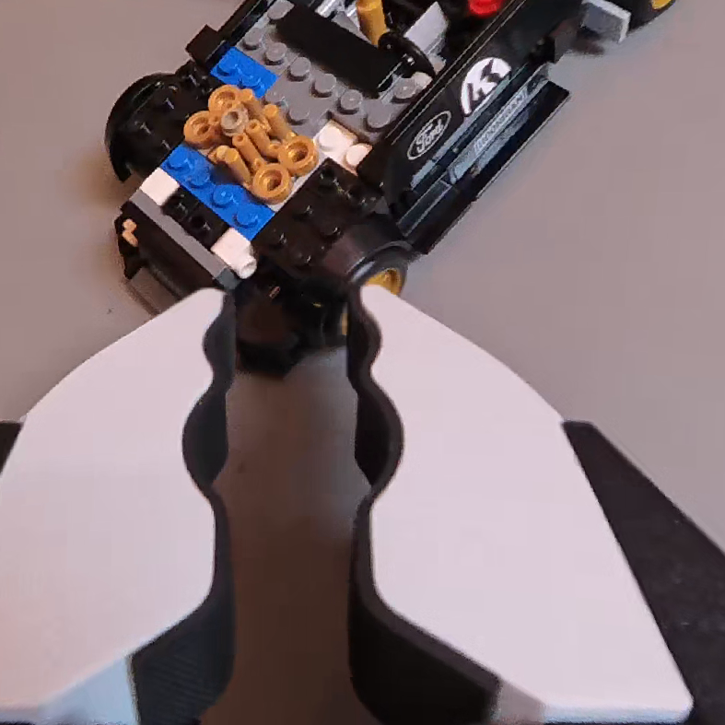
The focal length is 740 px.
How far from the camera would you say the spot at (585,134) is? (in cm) ~16.9 centimetres.
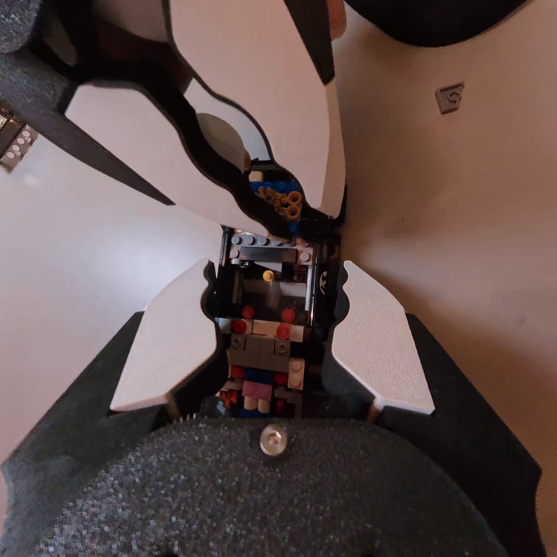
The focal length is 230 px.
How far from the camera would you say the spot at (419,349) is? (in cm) ~7.5 centimetres.
